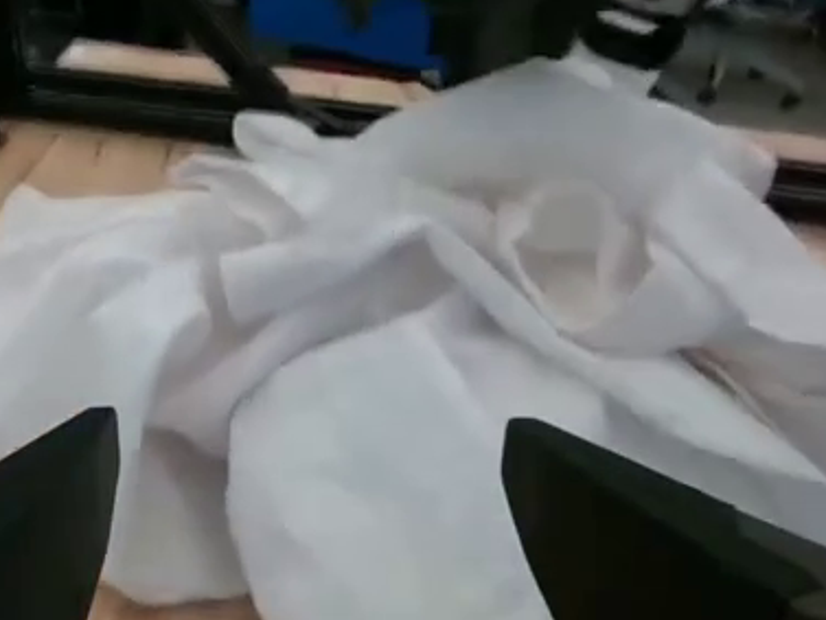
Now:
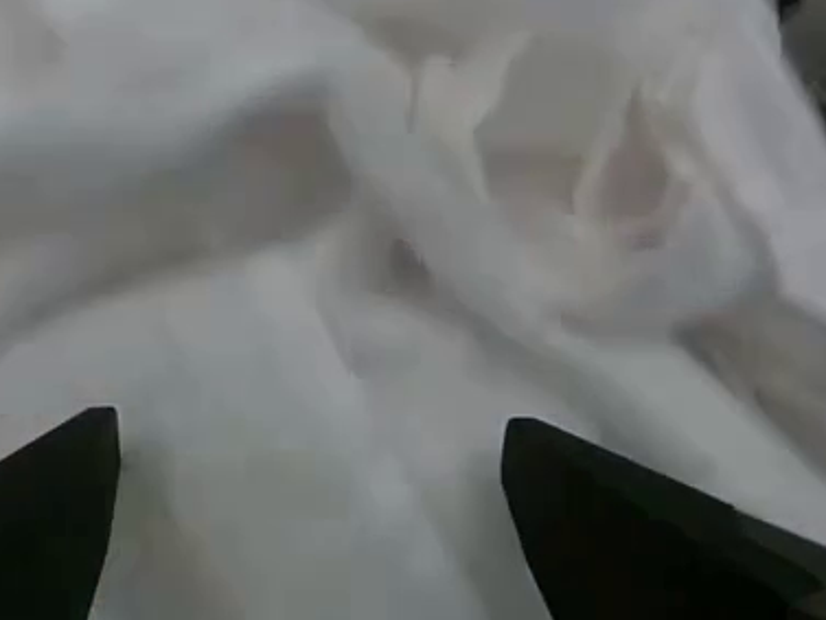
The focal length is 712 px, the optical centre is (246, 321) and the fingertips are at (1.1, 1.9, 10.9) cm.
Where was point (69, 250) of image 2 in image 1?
[307, 321]
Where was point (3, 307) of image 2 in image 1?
[277, 350]
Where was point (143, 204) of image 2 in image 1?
[339, 295]
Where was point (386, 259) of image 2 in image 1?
[475, 315]
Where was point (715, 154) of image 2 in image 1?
[680, 244]
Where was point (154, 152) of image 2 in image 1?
[346, 271]
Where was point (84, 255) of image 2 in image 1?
[315, 322]
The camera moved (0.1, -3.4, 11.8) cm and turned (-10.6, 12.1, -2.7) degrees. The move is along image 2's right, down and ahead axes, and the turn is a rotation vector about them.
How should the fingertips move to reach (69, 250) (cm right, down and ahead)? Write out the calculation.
Match in image 1: (307, 321)
Lens distortion: small
With the camera's turn undone = (307, 321) rotated by (10.6, -12.1, 2.7) degrees = (158, 186)
Disparity in x = 158 - 69 = 89 px
Pixels from centre = 158 - 246 = -88 px
Depth = (focal length × move right - pixels from centre × move ahead) / disparity = (712 × 0.1 - (-88) × 11.8) / 89 = (71.2 - (-1038.4)) / 89 = 1109.6 / 89 = 12.5 cm
Right of the camera = (x - centre x) × depth / focal length = (69 - 246) × 12.5 / 712 = -3.1 cm
Down from the camera = (y - centre y) × depth / focal length = (250 - 321) × 12.5 / 712 = -1.2 cm
From the fingertips = (right, down, depth) - fingertips = (-3.1, -1.2, 12.5) - (1.1, 1.9, 10.9) = (-4.2, -3.1, 1.6) cm
If I closed now, would that point be between the fingertips? no
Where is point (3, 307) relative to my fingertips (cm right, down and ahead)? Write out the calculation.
Match in image 1: (277, 350)
Lens distortion: small
With the camera's turn undone = (277, 350) rotated by (10.6, -12.1, 2.7) degrees = (126, 214)
Disparity in x = 126 - 3 = 123 px
Pixels from centre = 126 - 246 = -120 px
Depth = (focal length × move right - pixels from centre × move ahead) / disparity = (712 × 0.1 - (-120) × 11.8) / 123 = (71.2 - (-1416)) / 123 = 1487.2 / 123 = 12.1 cm
Right of the camera = (x - centre x) × depth / focal length = (3 - 246) × 12.1 / 712 = -4.1 cm
Down from the camera = (y - centre y) × depth / focal length = (307 - 321) × 12.1 / 712 = -0.2 cm
From the fingertips = (right, down, depth) - fingertips = (-4.1, -0.2, 12.1) - (1.1, 1.9, 10.9) = (-5.2, -2.1, 1.2) cm
If I closed now, would that point be between the fingertips? no
